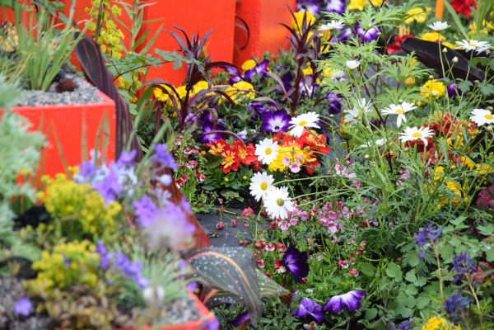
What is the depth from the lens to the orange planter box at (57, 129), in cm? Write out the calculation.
Opposite edges: (20, 116), (113, 100)
True size across the line of sight ≈ 27.7 cm
Size in pixels = √((113 - 20)² + (116 - 100)²) = 94 px
Focal length ≈ 740 px
Depth = focal length × true size / size in pixels = 740 × 27.7 / 94 = 218.1 cm
